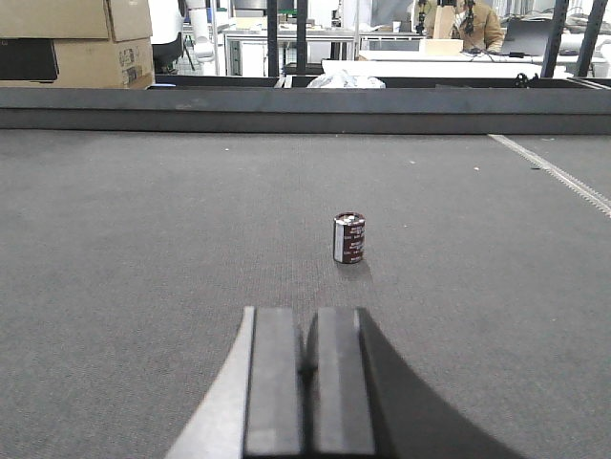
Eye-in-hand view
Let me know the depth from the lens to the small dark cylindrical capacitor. That's 44.3 cm.
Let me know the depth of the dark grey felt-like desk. That's 48.2 cm.
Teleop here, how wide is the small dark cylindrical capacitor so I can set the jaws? Just about 2.9 cm.
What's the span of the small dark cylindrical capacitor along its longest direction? Maybe 5.0 cm.
